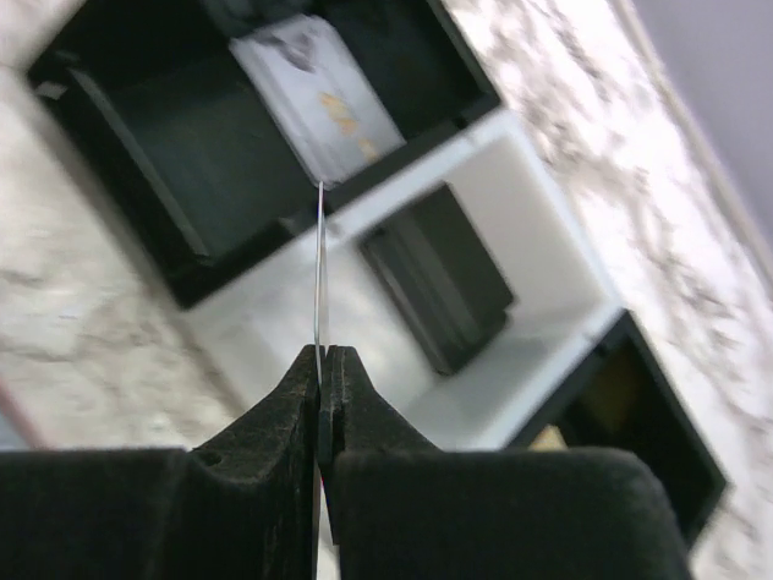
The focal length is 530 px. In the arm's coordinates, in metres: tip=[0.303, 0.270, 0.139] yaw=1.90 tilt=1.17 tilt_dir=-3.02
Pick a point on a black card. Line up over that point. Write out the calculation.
Black card: at (436, 274)
Going straight down, the gripper lands at: (244, 378)
Gap right in the picture ≈ 0.110 m
Gap up in the picture ≈ 0.061 m
Picture right, in the arm's axes = (cos(yaw), sin(yaw)) = (cos(1.90), sin(1.90)) = (-0.323, 0.946)
Picture up, in the arm's axes = (-sin(yaw), cos(yaw)) = (-0.946, -0.323)
Move = gap right × picture right + gap up × picture up = 0.110 × (-0.323, 0.946) + 0.061 × (-0.946, -0.323) = (-0.093, 0.084) m
Target = tip + move = (0.303, 0.270) + (-0.093, 0.084) = (0.210, 0.354) m
Distance to move = √((-0.093)² + 0.084²) = 0.125 m
Lined up before moving (within 0.02 m)? 0.125 ≥ 0.02, so no
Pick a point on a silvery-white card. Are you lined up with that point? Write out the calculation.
Silvery-white card: at (319, 97)
Going straight down, the gripper lands at: (244, 378)
Gap right in the picture ≈ 0.040 m
Gap up in the picture ≈ 0.158 m
Picture right, in the arm's axes = (cos(yaw), sin(yaw)) = (cos(1.90), sin(1.90)) = (-0.323, 0.946)
Picture up, in the arm's axes = (-sin(yaw), cos(yaw)) = (-0.946, -0.323)
Move = gap right × picture right + gap up × picture up = 0.040 × (-0.323, 0.946) + 0.158 × (-0.946, -0.323) = (-0.162, -0.013) m
Target = tip + move = (0.303, 0.270) + (-0.162, -0.013) = (0.141, 0.257) m
Distance to move = √((-0.162)² + (-0.013)²) = 0.163 m
Lined up (within 0.02 m)? 0.163 ≥ 0.02, so no
